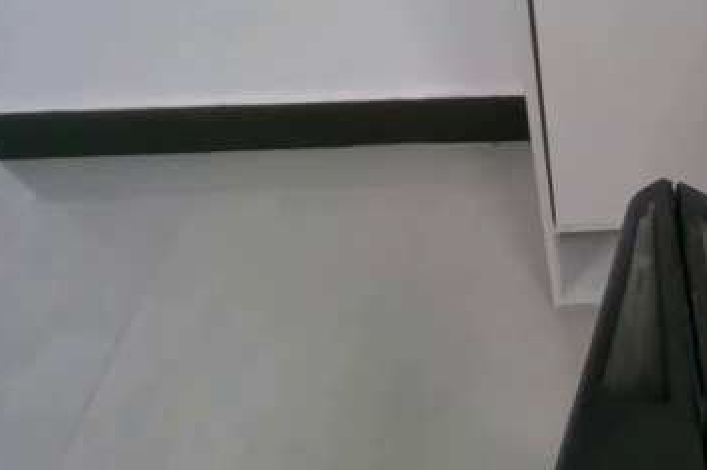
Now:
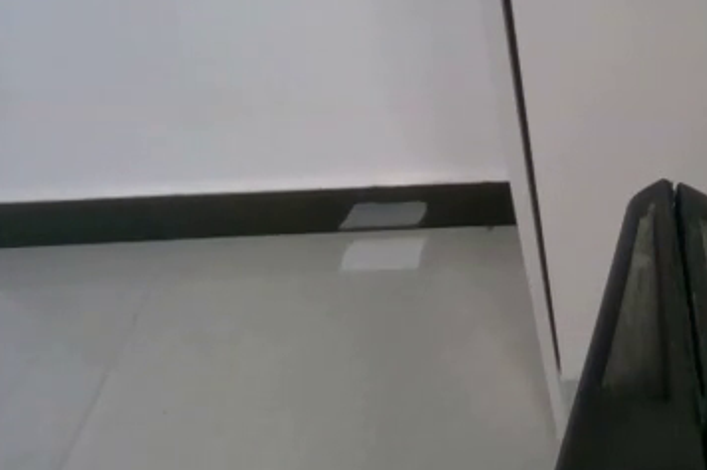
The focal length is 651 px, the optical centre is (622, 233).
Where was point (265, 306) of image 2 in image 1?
[295, 203]
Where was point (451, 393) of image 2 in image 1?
[460, 270]
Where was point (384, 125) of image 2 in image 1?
[401, 41]
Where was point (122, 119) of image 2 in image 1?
[175, 33]
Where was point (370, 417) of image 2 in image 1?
[389, 288]
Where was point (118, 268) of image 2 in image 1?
[166, 173]
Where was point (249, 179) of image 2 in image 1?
[282, 92]
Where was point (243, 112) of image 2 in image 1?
[279, 26]
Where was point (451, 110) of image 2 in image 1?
[460, 26]
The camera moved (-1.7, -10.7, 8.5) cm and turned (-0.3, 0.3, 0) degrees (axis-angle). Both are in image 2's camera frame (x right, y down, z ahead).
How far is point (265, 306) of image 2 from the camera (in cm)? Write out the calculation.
In image 1: (295, 203)
Lens distortion: small
Corrected for the turn = (295, 203) rotated by (0.3, -0.3, 0) degrees = (291, 199)
Parallax in y = 199 − 306 = -107 px
Pixels from centre = 199 − 233 = -34 px
Depth = (focal length × move down − pixels from centre × move ahead) ÷ parallax = (651 × (-10.7) − (-34) × 8.5) ÷ (-107) = (-6965.7 − (-289)) ÷ (-107) = -6676.7 ÷ (-107) = 62.4 cm
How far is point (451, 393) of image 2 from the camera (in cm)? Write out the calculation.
In image 1: (460, 270)
Lens distortion: small
Corrected for the turn = (460, 270) rotated by (0.3, -0.3, 0) degrees = (456, 267)
Parallax in y = 267 − 393 = -126 px
Pixels from centre = 267 − 233 = 34 px
Depth = (focal length × move down − pixels from centre × move ahead) ÷ parallax = (651 × (-10.7) − 34 × 8.5) ÷ (-126) = (-6965.7 − 289) ÷ (-126) = -7254.7 ÷ (-126) = 57.6 cm
